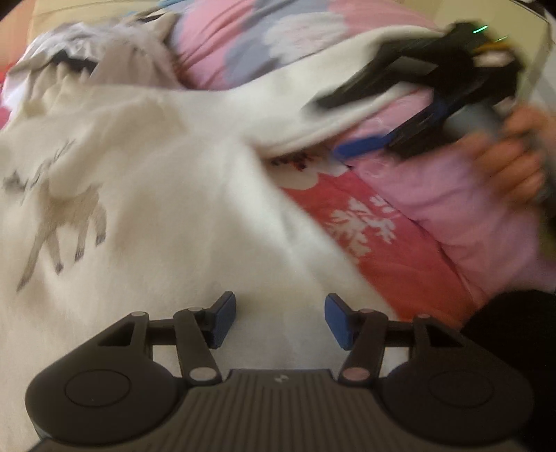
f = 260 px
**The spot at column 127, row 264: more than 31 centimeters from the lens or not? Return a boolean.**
False

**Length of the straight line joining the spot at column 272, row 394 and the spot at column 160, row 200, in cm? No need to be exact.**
Close to 18 centimeters.

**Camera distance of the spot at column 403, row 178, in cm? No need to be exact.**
Its depth is about 28 centimeters.

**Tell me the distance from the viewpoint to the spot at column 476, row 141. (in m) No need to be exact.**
0.22 meters, roughly.

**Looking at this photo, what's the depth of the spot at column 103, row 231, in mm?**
It's about 158 millimeters away.

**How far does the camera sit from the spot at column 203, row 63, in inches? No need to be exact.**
It's 15 inches away.

